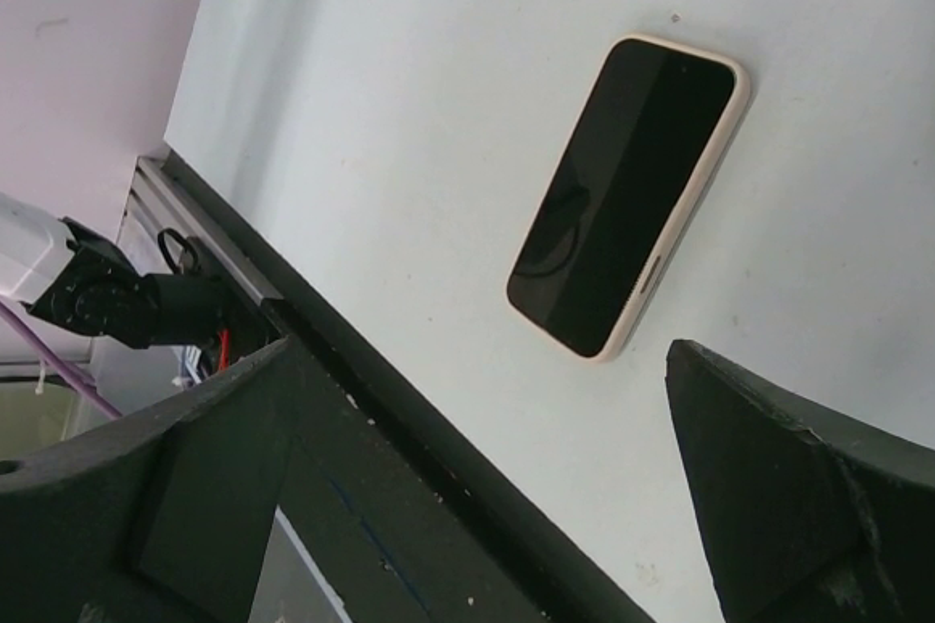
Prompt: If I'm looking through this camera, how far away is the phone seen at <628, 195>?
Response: Roughly 29.3 cm

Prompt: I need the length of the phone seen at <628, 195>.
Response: Roughly 14.8 cm

